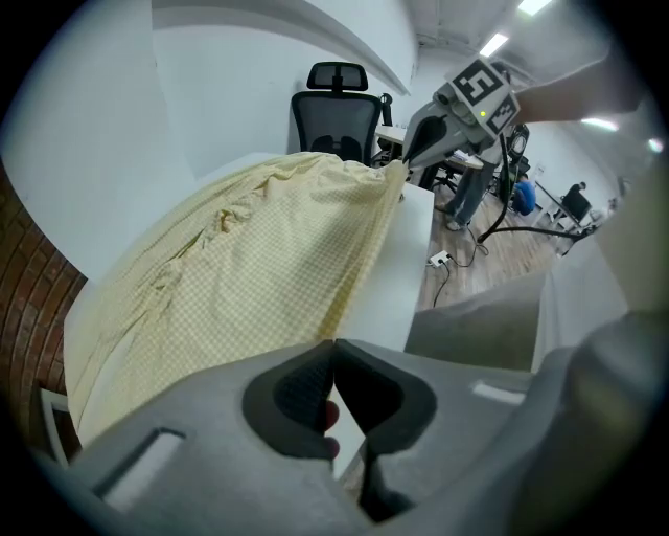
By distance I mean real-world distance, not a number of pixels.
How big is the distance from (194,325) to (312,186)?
260mm

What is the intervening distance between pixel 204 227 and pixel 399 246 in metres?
0.28

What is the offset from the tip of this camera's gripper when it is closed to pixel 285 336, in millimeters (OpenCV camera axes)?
(-49, 10, 17)

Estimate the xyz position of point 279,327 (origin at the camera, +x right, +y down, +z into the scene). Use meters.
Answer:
(-0.048, 0.057, 0.132)

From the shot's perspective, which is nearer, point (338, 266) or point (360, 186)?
point (338, 266)

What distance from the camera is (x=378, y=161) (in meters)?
2.37

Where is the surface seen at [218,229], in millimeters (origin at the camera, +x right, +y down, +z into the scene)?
(-155, -47, 185)

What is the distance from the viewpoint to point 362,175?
29.6 centimetres

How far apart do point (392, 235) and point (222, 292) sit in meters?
0.22

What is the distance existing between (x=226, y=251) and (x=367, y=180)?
0.895 feet

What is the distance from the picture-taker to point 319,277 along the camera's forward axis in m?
0.16

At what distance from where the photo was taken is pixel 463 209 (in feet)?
4.78

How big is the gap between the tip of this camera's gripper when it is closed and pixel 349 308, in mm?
38

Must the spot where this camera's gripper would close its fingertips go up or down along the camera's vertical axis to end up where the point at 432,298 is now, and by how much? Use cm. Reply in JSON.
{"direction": "down", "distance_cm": 19.3}

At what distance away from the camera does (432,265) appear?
116.8 centimetres

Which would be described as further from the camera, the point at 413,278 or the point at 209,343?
the point at 413,278

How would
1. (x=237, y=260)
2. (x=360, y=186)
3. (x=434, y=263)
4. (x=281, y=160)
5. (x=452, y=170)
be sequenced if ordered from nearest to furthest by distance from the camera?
(x=237, y=260)
(x=360, y=186)
(x=281, y=160)
(x=434, y=263)
(x=452, y=170)

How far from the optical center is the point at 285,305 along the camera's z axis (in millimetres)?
144

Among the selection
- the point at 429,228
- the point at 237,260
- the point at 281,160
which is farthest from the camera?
the point at 281,160

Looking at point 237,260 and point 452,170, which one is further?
point 452,170

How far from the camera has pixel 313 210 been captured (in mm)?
230

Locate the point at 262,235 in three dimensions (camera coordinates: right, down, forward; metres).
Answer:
(-0.090, -0.037, 0.190)

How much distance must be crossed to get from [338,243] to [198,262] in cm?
17.8

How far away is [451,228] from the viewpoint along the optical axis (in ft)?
4.79

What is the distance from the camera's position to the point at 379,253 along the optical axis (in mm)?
190

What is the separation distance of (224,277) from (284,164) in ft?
1.00

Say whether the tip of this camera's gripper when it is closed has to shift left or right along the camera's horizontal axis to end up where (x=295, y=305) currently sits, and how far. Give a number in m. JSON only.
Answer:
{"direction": "left", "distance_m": 0.044}
